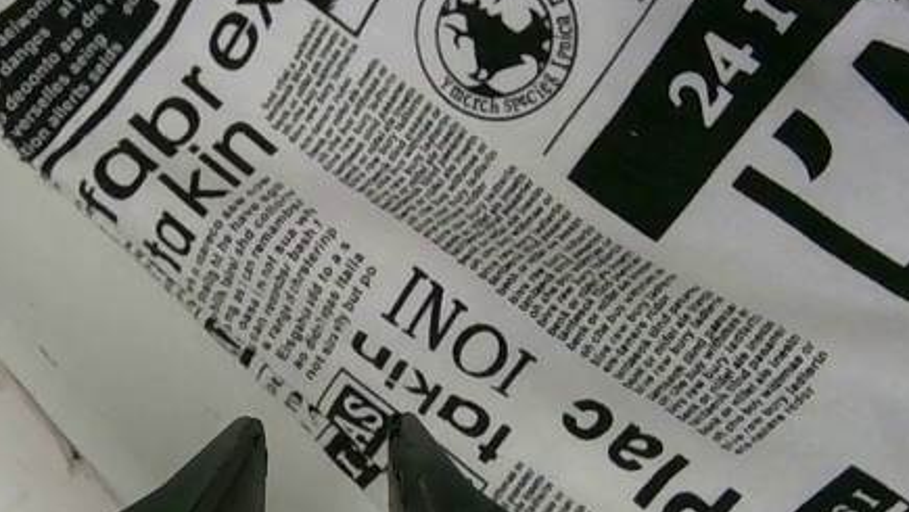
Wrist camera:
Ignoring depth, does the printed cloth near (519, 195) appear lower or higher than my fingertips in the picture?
Higher.

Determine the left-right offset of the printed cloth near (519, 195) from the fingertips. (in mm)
Right: 55 mm.

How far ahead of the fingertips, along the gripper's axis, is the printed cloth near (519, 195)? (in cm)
10.6 cm.

